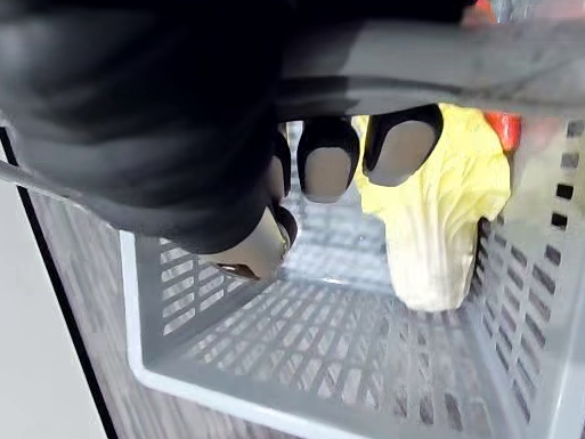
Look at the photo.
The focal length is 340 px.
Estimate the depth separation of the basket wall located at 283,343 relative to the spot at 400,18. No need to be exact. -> Around 10 inches
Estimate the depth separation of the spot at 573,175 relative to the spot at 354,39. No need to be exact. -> Around 5 inches
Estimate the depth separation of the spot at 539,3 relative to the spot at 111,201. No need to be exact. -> Around 6 inches
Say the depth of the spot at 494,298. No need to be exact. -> Around 11 inches
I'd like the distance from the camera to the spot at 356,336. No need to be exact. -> Around 12 inches
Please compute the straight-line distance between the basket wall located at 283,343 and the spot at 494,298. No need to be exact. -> Around 7 inches
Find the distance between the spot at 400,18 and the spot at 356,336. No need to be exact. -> Around 11 inches
